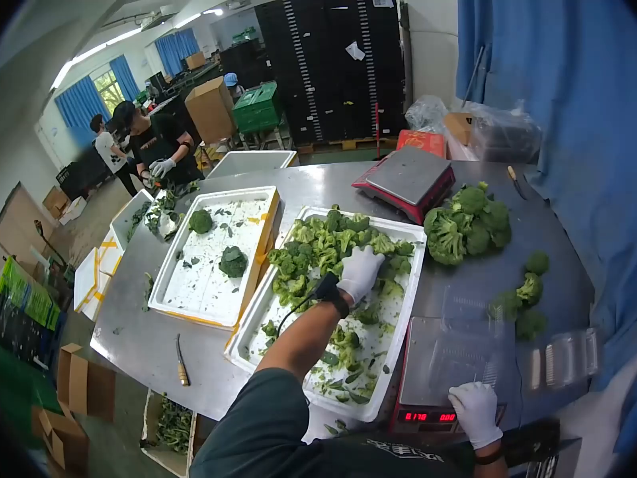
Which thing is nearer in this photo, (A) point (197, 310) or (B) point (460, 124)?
(A) point (197, 310)

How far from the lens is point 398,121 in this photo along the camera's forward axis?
216.6cm

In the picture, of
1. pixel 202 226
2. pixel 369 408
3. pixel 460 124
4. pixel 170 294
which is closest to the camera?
pixel 369 408

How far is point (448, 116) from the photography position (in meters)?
1.356

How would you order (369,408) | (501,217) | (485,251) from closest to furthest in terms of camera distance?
1. (369,408)
2. (501,217)
3. (485,251)

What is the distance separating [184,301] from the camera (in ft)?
2.627

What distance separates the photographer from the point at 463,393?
350mm

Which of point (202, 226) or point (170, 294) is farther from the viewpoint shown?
point (202, 226)

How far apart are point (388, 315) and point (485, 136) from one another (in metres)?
0.957

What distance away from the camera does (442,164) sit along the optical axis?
2.818 feet

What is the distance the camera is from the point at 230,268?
0.770 meters

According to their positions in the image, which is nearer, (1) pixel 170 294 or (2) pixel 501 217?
(2) pixel 501 217

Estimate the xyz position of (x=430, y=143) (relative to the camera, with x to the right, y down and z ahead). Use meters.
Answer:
(0.691, -0.593, 1.324)

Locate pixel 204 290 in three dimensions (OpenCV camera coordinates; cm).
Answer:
(-41.8, 19.0, 81.5)

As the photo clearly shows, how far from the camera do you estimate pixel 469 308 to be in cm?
58.2

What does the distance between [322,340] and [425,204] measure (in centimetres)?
59.8

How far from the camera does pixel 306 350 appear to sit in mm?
393

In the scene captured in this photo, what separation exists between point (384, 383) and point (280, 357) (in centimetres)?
31.5

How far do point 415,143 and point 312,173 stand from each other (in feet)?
2.384

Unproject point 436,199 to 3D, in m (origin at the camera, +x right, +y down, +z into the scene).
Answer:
(0.446, -0.148, 0.842)

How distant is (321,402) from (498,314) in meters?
0.493

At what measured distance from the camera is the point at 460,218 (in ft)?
2.223

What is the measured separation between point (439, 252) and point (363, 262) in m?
0.278
